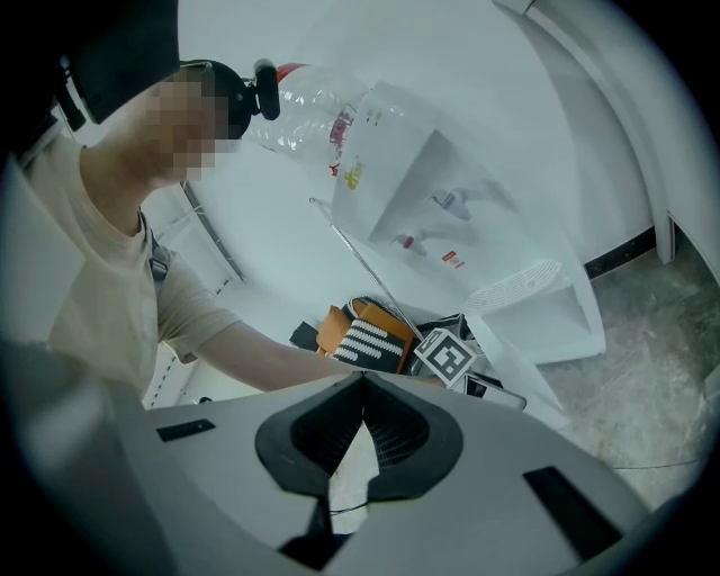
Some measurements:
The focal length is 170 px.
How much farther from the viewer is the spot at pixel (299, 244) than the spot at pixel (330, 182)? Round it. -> 49 centimetres
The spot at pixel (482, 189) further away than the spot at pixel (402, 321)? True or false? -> False
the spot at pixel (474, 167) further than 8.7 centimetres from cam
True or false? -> True
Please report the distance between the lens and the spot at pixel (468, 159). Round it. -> 17 centimetres
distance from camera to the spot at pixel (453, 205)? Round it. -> 21 centimetres
